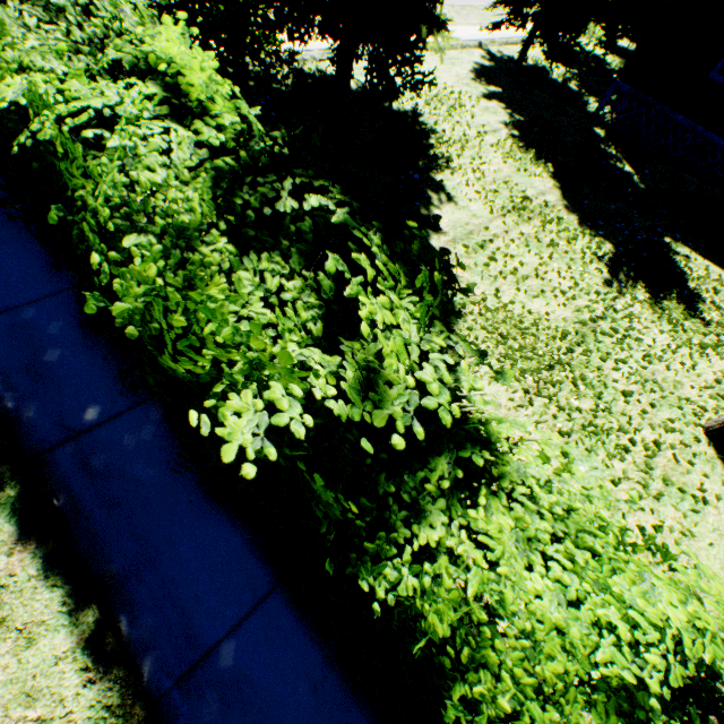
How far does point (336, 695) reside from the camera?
2.82 m

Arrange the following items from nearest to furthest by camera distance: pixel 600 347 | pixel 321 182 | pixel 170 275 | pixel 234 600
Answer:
pixel 170 275 < pixel 321 182 < pixel 234 600 < pixel 600 347

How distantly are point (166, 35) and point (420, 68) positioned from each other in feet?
35.7

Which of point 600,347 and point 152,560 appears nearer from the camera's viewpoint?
point 152,560

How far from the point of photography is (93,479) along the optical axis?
3.24 m

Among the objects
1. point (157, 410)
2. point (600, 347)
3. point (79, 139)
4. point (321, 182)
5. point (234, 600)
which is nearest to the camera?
point (321, 182)

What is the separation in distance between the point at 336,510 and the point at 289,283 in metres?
1.22

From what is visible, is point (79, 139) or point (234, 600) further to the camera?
point (234, 600)

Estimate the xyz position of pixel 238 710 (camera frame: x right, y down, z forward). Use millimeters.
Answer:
(-909, 2561, 2656)

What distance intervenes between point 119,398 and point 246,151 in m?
2.69

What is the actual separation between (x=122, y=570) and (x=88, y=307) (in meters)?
2.28

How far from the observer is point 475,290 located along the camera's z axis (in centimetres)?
592

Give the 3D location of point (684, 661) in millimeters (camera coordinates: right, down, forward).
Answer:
(1652, 1530, 1852)

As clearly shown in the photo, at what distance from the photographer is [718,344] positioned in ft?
21.1

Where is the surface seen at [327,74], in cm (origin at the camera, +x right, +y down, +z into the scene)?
(-87, -728, 915)

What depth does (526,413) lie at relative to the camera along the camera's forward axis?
480cm

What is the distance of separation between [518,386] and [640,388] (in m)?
2.13

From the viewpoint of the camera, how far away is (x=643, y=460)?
480 centimetres

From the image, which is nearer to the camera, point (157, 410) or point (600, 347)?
point (157, 410)

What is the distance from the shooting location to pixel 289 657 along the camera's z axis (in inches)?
113

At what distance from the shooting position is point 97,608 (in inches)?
110

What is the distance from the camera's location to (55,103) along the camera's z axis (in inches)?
99.7

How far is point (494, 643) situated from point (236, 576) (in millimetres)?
2300
